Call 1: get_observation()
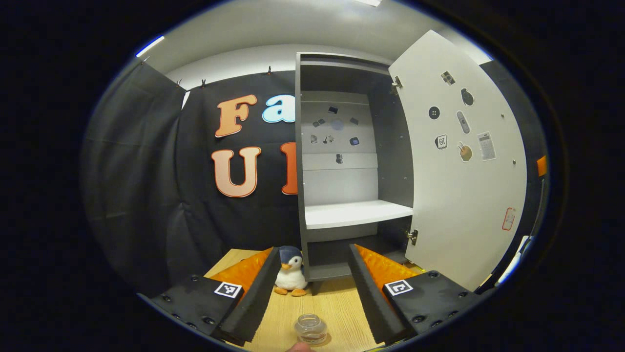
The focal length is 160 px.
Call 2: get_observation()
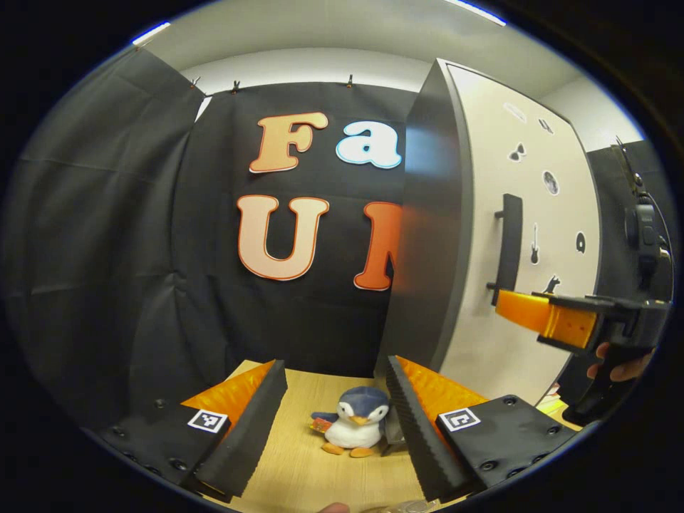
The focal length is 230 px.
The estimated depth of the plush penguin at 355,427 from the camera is 33 cm.
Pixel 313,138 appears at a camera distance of 73 cm.
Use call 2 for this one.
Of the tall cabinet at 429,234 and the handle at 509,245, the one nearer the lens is the handle.
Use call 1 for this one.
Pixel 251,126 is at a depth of 83 cm.
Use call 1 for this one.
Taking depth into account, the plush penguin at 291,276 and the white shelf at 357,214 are 32 cm apart.
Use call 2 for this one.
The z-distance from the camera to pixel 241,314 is 74 cm.
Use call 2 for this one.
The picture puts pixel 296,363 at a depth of 74 cm.
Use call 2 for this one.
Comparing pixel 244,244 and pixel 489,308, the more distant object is pixel 244,244.
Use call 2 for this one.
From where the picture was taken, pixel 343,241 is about 71 cm away.
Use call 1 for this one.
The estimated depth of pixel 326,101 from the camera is 67 cm.
